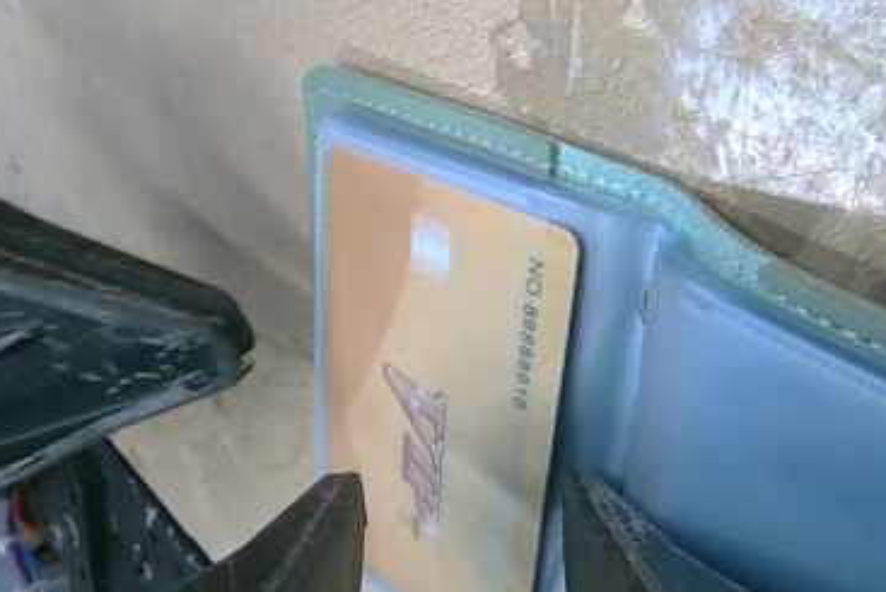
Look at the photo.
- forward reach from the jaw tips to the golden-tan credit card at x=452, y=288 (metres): 0.024
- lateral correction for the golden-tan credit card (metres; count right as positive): -0.001
